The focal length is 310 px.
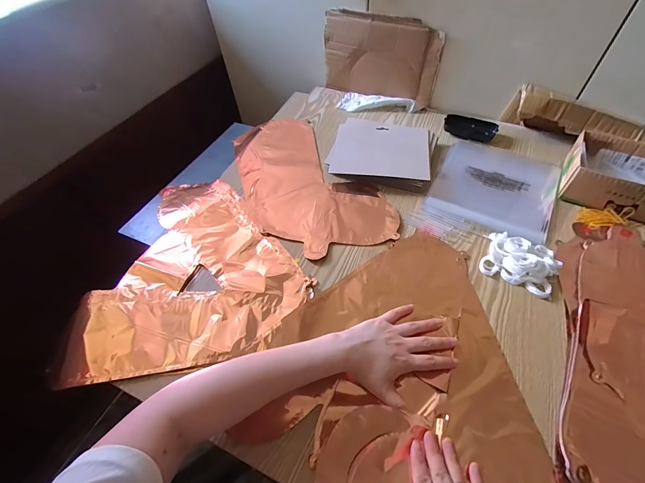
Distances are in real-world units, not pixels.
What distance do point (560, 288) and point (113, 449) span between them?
0.58 metres

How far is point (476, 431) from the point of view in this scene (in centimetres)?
36.3

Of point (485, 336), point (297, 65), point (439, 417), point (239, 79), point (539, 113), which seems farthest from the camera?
point (297, 65)

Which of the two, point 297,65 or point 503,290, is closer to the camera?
point 503,290

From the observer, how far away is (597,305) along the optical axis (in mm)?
422

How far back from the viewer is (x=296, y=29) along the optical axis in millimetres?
1224

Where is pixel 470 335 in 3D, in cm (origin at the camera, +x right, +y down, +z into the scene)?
(20.6, 13.1, 43.3)

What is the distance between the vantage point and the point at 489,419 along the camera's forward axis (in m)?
0.37

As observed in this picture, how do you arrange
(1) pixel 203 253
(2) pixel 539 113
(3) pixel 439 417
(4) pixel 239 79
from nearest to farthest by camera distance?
(3) pixel 439 417 → (1) pixel 203 253 → (2) pixel 539 113 → (4) pixel 239 79

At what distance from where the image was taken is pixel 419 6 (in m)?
0.65

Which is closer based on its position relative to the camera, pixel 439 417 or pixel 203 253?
pixel 439 417

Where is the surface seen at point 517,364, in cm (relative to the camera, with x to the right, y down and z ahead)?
(25.5, 16.1, 40.6)

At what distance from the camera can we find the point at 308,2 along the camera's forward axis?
47.22 inches

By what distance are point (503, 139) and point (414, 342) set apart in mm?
537

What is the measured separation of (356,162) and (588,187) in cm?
40.8

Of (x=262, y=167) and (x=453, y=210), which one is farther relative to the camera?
(x=262, y=167)

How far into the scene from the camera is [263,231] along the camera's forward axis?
56.5cm

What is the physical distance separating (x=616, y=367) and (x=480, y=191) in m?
0.33

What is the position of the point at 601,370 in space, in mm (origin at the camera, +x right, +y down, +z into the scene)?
(350, 162, 390)

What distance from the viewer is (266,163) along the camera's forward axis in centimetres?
69.5

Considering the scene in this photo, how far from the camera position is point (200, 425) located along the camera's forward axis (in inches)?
12.26

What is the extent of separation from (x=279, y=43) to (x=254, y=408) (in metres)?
1.29

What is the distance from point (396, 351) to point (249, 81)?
3.697ft
